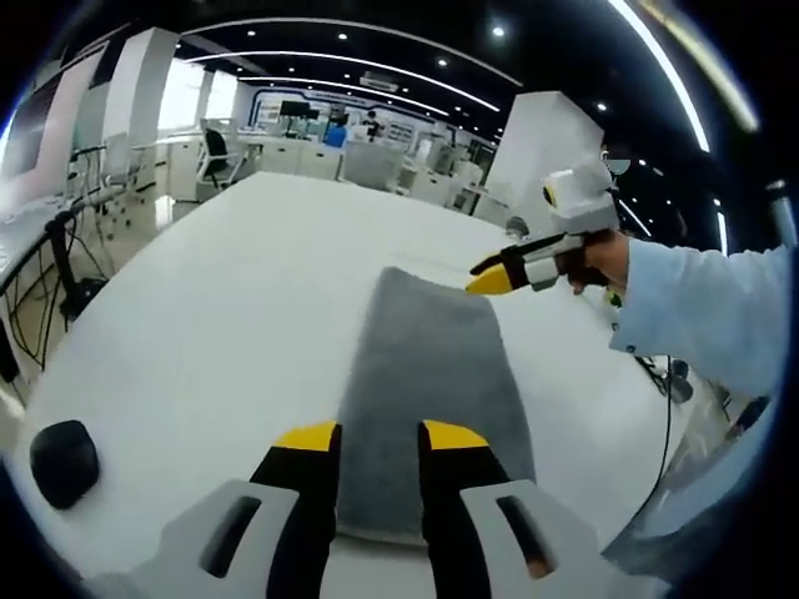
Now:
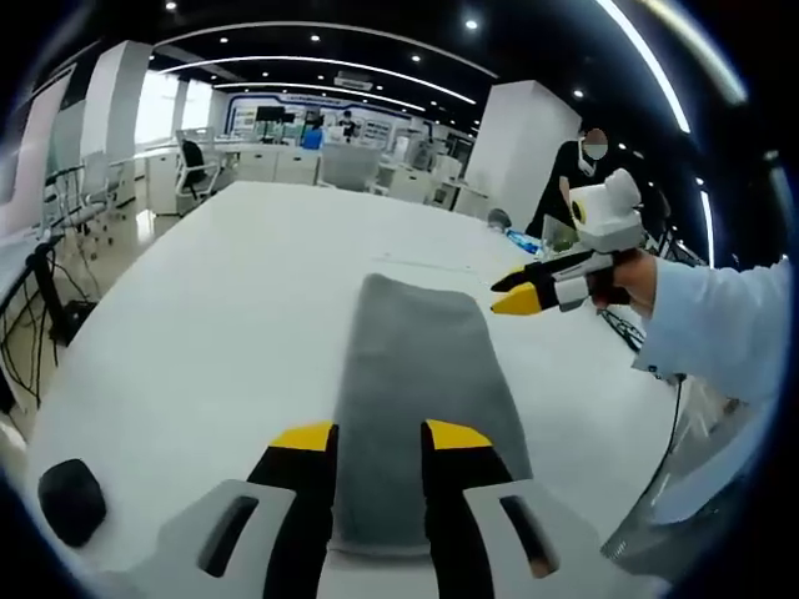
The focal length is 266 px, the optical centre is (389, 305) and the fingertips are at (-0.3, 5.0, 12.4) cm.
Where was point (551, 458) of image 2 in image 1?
[555, 459]
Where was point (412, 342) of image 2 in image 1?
[425, 336]
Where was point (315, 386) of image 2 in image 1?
[325, 374]
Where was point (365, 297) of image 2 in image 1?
[381, 290]
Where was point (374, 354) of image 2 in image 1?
[387, 345]
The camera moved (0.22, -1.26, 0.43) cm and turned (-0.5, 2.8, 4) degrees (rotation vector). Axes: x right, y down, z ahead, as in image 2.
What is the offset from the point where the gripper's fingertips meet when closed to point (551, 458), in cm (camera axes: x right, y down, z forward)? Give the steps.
In image 1: (555, 459)
Lens distortion: too large to triangulate
Estimated depth ~ 21.9 cm
Right of the camera ~ 18.0 cm
Down from the camera ~ 17.1 cm
Offset = (right, down, depth) - fingertips = (18.0, 17.1, 21.9) - (-0.3, 5.0, 12.4) = (18.3, 12.1, 9.5) cm
Is that point where the fingertips would close? no
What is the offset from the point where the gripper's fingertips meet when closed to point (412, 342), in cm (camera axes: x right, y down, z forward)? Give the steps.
In image 1: (425, 336)
Lens distortion: small
Corrected for the turn = (425, 336) rotated by (0.5, -2.8, -4) degrees = (414, 331)
Parallax in y = 331 - 342 = -11 px
Pixels from centre = 331 - 305 = 26 px
Depth = (focal length * move down - pixels from centre * move ahead) / parallax = (266 * (-1.26) - 26 * 0.43) / (-11) = (-335.16 - 11.18) / (-11) = -346.34 / (-11) = 31.5 cm
Right of the camera = (x - centre x) * depth / focal length = (412 - 389) * 31.5 / 266 = 2.7 cm
Down from the camera = (y - centre y) * depth / focal length = (342 - 305) * 31.5 / 266 = 4.4 cm
Offset = (right, down, depth) - fingertips = (2.7, 4.4, 31.5) - (-0.3, 5.0, 12.4) = (3.0, -0.6, 19.1) cm
Is that point where the fingertips would close? no
